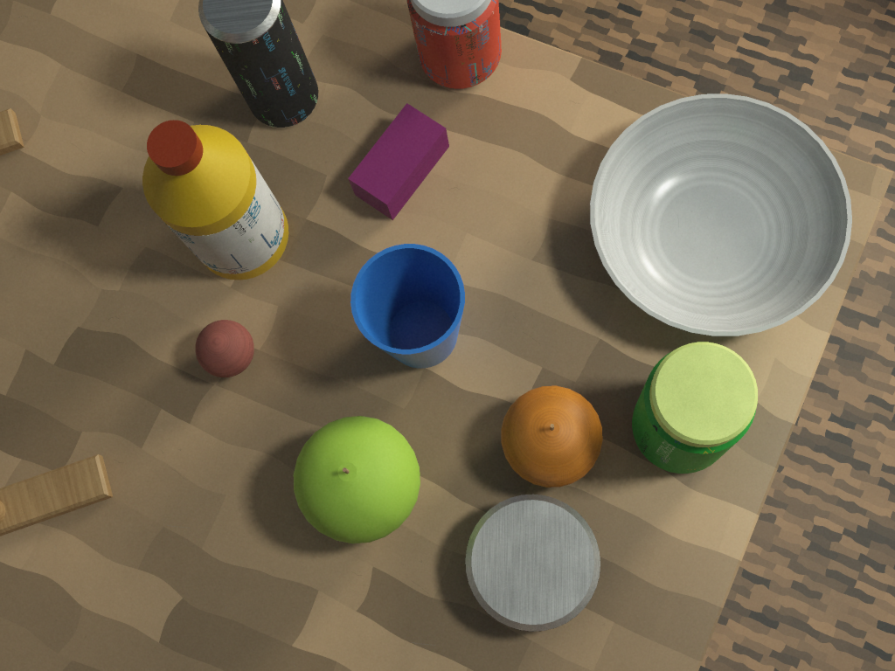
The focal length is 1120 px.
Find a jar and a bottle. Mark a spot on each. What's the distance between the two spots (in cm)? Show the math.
Jar: at (694, 407), depth: about 63.7 cm
Bottle: at (214, 199), depth: about 68.5 cm
Offset in the image plane: about 30.9 cm
Depth offset = 68.5 - 63.7 = 4.8 cm
Straight-line distance = sqrt(offset in the image plane^2 + depth offset^2) = sqrt(30.9^2 + 4.8^2) = 31.3 cm
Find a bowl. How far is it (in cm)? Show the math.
Position in the image: (721, 215)
Edge pixels: (590, 214), (851, 214)
Span in pixels = 851 - 590 = 261 px
Actual span: about 17.0 cm
Depth = focal length * actual span / span in pixels = 1120 * 17.0 / 261 = 73.0 cm
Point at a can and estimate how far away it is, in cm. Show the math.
Position in the image: (262, 58)
Edge pixels: (228, 70), (299, 41)
Span in pixels = sqrt((299 - 228)^2 + (70 - 41)^2) = 77 px
Actual span: about 5.1 cm
Depth = focal length * actual span / span in pixels = 1120 * 5.1 / 77 = 74.2 cm
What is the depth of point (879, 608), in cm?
157.1
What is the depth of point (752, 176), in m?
0.783
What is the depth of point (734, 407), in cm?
63.5
